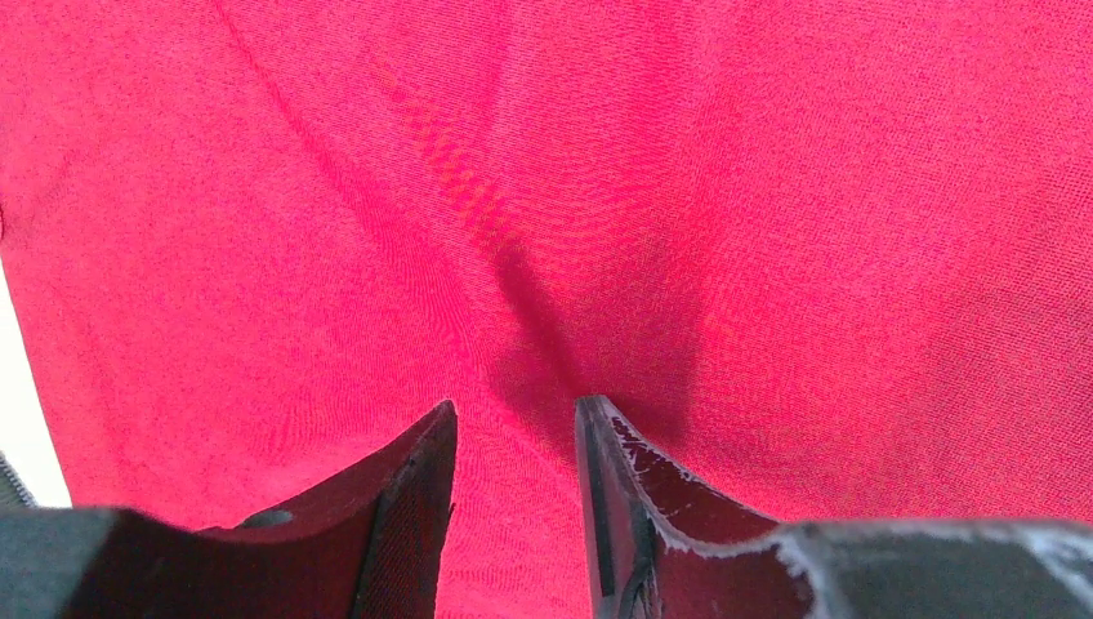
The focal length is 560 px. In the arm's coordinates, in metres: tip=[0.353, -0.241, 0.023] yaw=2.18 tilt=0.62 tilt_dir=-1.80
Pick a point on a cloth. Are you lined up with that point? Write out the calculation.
Cloth: pixel (718, 212)
Going straight down, the gripper lands at: (541, 392)
Gap right in the picture ≈ 0.042 m
Gap up in the picture ≈ 0.055 m
Picture right, in the arm's axes = (cos(yaw), sin(yaw)) = (cos(2.18), sin(2.18)) = (-0.572, 0.820)
Picture up, in the arm's axes = (-sin(yaw), cos(yaw)) = (-0.820, -0.572)
Move = gap right × picture right + gap up × picture up = 0.042 × (-0.572, 0.820) + 0.055 × (-0.820, -0.572) = (-0.069, 0.003) m
Target = tip + move = (0.353, -0.241) + (-0.069, 0.003) = (0.284, -0.238) m
Distance to move = √((-0.069)² + 0.003²) = 0.069 m
Lined up (within 0.02 m)? 0.069 ≥ 0.02, so no
